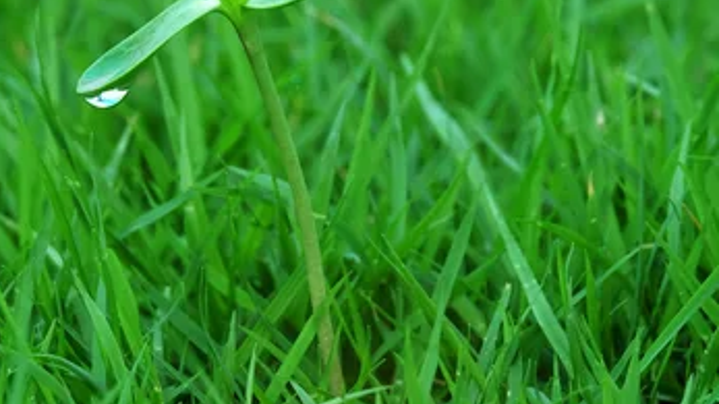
Q1. Measure the sprout stem near [299, 199] for me, longest side. Give it in cm. Leave out the unit.
A1. 7.3

Q2. Work out how far the green leaf near [146, 42] is from the camera's viewpoint. Give it in cm. Leave out the unit.
A2. 44.6

Q3. Estimate, in the real 3D scene, the distance from the green sprout near [243, 13] to the green leaf near [146, 42]. Give it in cm. Leave out the unit.
A3. 2.2

